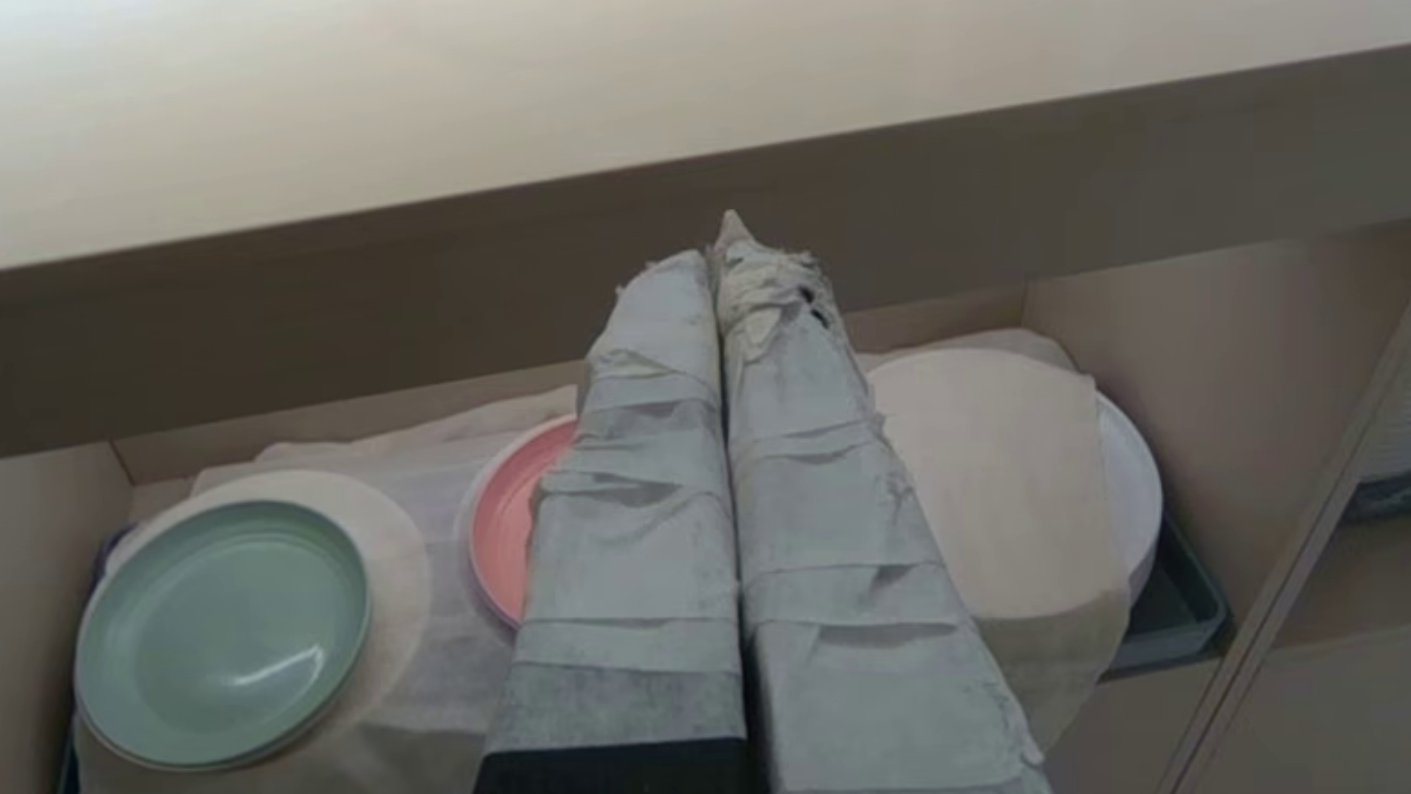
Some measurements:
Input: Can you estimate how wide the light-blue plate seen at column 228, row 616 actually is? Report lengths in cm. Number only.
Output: 19
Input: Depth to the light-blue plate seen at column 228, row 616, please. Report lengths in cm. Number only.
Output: 77
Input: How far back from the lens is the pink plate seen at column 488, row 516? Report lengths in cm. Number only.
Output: 81
